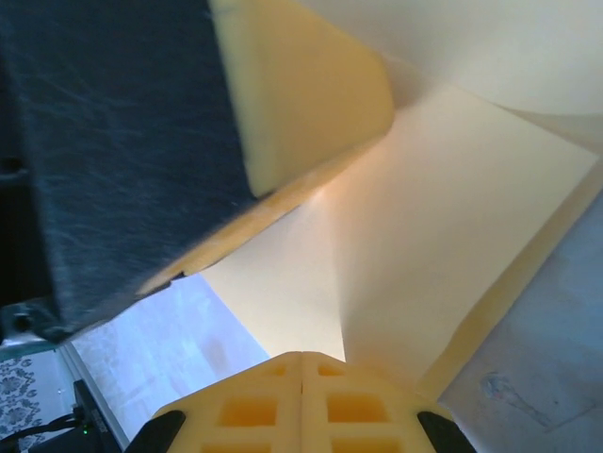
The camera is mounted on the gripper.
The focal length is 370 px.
Question: Which of point <418, 370> and point <270, 81> is the camera farther from?
Answer: point <418, 370>

Question: What's farther from the viewpoint: point <433, 385> or point <318, 402>?
Answer: point <433, 385>

Question: What's the camera depth reading for the sheet at <443, 236>?
Answer: 82 millimetres

Question: How far is point <586, 165> from where the picture was taken?
Answer: 61 millimetres

Question: depth from camera for point <568, 274>
Answer: 65 millimetres

Question: What's the depth of point <498, 260> in this frame?
Answer: 74 millimetres

